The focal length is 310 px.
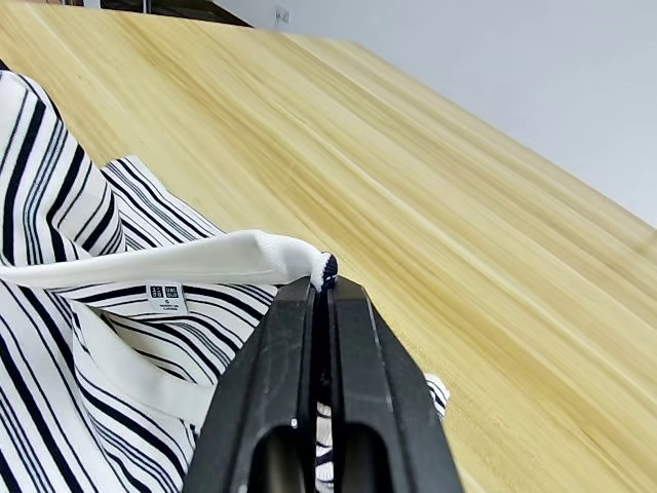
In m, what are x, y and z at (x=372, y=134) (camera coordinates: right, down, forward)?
(0.071, -0.205, 0.489)

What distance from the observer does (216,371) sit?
165 mm

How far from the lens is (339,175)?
0.376 metres

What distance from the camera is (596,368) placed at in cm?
29.3

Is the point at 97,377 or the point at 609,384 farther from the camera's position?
the point at 609,384

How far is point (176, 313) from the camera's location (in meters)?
0.159

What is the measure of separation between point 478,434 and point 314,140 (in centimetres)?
36.5

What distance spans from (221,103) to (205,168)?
0.148 m

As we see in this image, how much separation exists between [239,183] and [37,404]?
22.2 cm

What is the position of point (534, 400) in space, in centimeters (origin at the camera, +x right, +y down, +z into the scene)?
(16.2, 10.5, 24.3)

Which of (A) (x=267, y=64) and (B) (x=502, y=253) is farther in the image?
(A) (x=267, y=64)

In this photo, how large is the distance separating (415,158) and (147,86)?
0.368 metres

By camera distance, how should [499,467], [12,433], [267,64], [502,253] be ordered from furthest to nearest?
[267,64]
[502,253]
[499,467]
[12,433]

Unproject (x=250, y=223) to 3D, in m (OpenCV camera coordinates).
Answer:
(-0.066, -0.036, 0.271)

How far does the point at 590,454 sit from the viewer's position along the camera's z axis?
226mm

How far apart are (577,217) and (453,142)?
0.250 metres

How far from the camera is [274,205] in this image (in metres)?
0.299

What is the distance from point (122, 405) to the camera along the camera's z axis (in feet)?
0.480

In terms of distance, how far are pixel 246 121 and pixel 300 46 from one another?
0.422 meters

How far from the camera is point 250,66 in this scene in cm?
50.9

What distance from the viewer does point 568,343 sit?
304 mm

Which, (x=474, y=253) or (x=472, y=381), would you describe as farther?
(x=474, y=253)

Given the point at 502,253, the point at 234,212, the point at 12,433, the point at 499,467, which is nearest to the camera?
the point at 12,433
